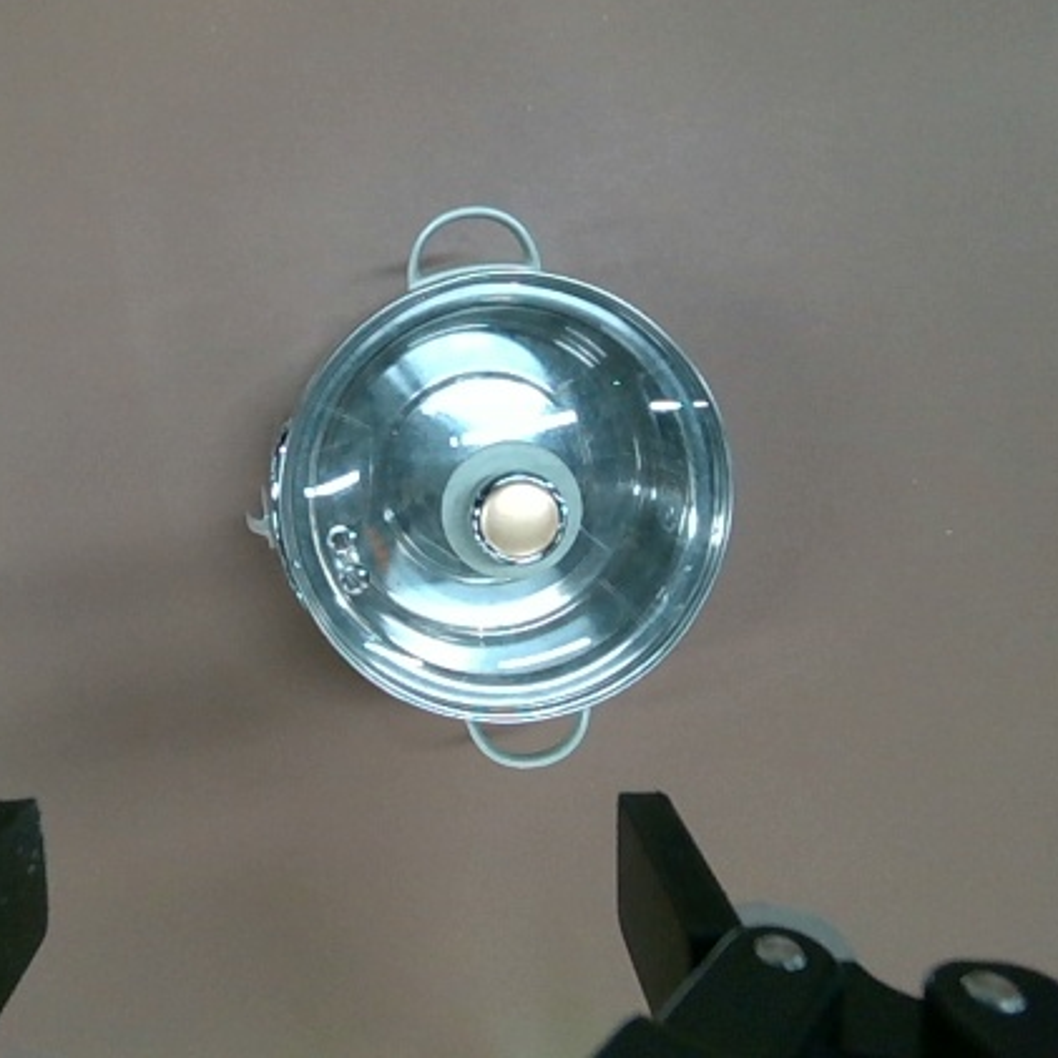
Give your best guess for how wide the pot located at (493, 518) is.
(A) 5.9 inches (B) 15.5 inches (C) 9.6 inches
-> (C)
